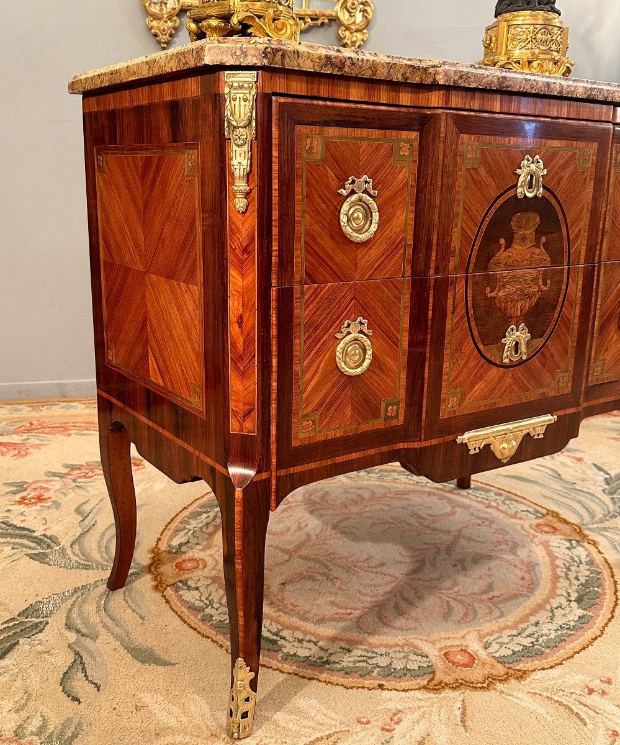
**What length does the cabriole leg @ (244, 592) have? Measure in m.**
Around 0.3 m, longest side.

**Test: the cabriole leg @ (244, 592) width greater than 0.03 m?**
Yep.

